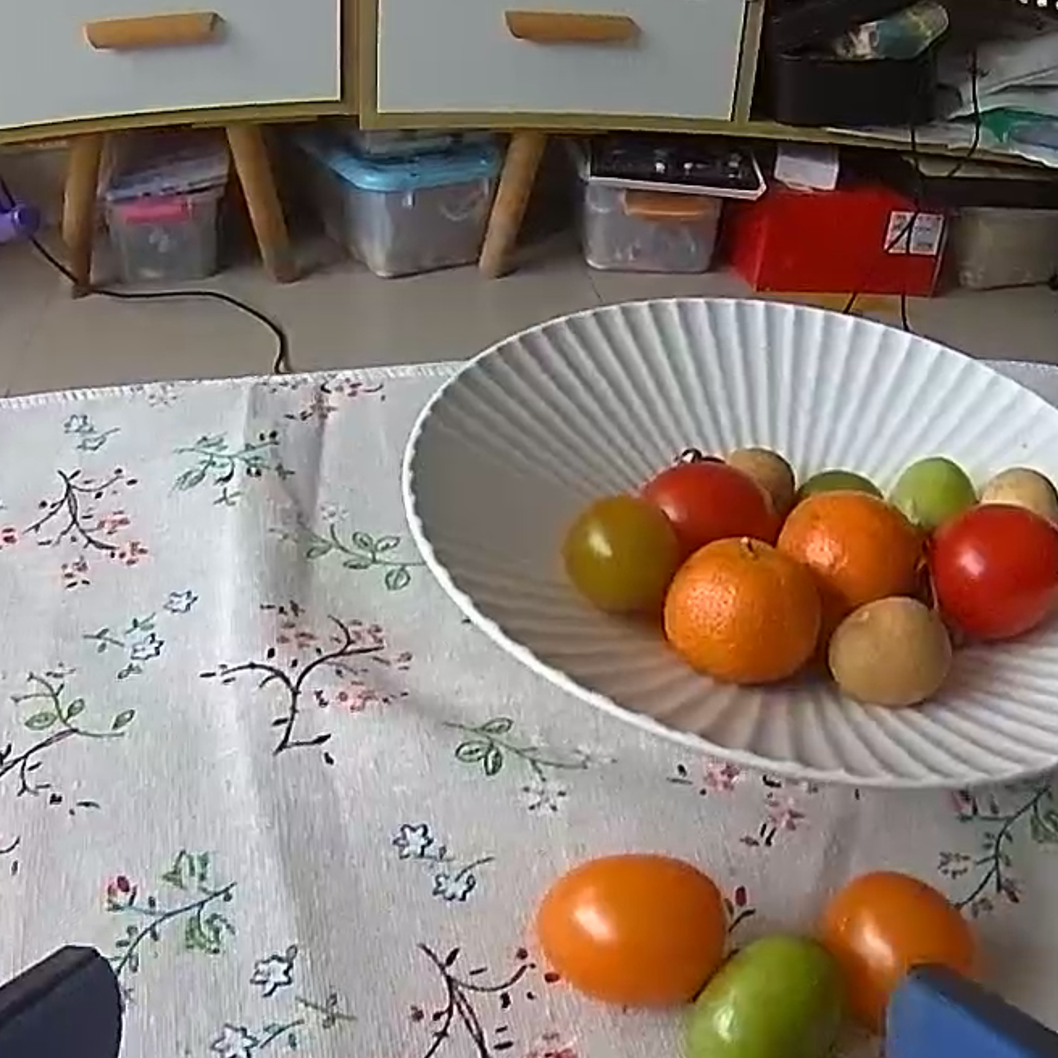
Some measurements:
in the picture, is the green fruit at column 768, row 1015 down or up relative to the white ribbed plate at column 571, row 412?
down
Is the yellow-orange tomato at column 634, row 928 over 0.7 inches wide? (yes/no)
yes
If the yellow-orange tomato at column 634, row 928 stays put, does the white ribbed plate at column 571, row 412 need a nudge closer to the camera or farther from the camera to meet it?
closer
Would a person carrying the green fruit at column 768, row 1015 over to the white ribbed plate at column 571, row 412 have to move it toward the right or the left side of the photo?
left
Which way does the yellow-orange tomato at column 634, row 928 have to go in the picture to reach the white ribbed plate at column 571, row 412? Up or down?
up
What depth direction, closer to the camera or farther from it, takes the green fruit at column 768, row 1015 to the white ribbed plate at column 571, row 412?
farther
